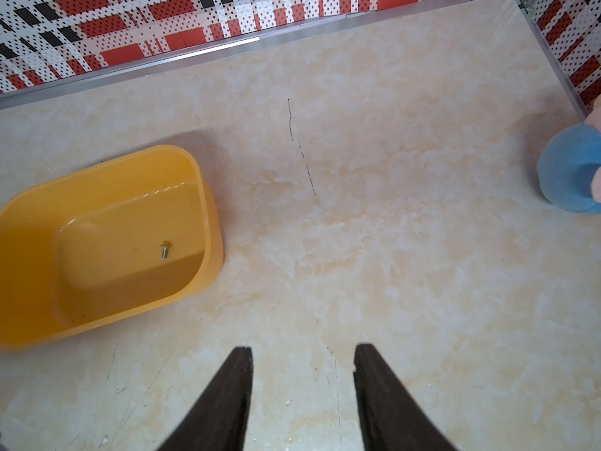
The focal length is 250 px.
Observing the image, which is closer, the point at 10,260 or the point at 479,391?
the point at 479,391

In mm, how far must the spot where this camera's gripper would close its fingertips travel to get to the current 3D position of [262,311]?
208

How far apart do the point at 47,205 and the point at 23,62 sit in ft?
1.01

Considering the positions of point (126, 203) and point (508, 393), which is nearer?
point (508, 393)

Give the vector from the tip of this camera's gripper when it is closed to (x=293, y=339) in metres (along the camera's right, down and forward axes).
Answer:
(-0.007, 0.069, 0.187)

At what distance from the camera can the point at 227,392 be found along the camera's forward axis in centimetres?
7.1

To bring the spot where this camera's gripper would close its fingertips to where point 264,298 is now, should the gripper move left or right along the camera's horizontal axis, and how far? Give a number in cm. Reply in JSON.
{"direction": "left", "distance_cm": 4.2}

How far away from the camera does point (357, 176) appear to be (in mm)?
326

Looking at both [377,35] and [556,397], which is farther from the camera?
[377,35]

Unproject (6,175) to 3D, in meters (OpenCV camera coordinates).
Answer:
(-0.441, -0.070, 0.375)

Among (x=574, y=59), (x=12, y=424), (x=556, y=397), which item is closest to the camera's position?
(x=556, y=397)

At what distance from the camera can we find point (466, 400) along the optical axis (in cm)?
25.5

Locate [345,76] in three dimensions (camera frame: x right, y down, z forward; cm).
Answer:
(6.6, -20.3, 36.8)

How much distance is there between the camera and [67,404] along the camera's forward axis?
0.29 metres

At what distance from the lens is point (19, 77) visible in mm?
439

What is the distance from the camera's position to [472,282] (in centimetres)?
28.3

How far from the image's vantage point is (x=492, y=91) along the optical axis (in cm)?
34.1

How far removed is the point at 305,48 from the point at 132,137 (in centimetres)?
29.0

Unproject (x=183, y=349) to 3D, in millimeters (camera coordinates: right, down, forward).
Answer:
(-134, 132, 291)

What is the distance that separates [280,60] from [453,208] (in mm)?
318

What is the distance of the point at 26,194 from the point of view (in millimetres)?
285

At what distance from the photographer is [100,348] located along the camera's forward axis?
0.30 meters

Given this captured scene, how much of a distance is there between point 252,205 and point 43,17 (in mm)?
420

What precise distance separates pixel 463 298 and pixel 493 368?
66 millimetres

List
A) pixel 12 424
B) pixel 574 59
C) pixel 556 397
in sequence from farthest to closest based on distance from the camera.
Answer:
pixel 574 59 → pixel 12 424 → pixel 556 397

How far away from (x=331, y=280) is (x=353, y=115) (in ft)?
0.70

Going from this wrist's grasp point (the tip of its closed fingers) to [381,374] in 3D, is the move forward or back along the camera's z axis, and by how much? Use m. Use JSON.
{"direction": "back", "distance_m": 0.018}
